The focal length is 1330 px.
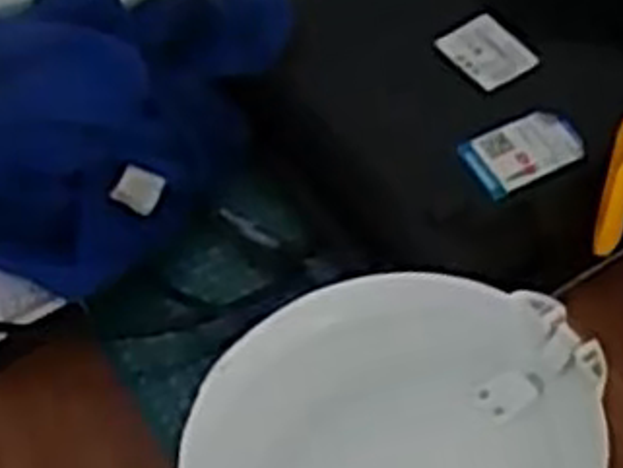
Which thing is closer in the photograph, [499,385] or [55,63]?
[499,385]

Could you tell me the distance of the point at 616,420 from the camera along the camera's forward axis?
658 millimetres

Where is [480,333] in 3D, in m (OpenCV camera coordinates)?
(0.089, 0.052, 0.693)

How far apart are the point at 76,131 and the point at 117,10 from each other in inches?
4.37

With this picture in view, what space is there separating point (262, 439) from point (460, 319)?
0.120 metres

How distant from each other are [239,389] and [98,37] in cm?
26.5

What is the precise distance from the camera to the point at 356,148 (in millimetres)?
816

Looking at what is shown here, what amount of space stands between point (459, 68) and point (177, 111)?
0.175 metres

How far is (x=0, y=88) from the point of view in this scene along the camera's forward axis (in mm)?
809

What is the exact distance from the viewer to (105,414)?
0.719m

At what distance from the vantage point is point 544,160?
0.740 meters

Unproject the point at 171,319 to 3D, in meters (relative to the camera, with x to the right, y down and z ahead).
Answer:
(-0.080, 0.049, 0.784)

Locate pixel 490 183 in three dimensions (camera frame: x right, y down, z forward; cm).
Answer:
(10.1, -2.9, 74.9)

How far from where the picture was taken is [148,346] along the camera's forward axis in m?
0.775

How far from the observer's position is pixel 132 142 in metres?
0.830

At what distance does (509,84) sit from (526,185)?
0.088 meters

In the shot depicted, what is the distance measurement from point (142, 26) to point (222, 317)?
0.717 ft

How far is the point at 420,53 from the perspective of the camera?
0.826 meters

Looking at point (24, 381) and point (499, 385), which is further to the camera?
point (24, 381)

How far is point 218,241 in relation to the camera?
2.662 ft

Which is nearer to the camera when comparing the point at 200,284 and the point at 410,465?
the point at 410,465
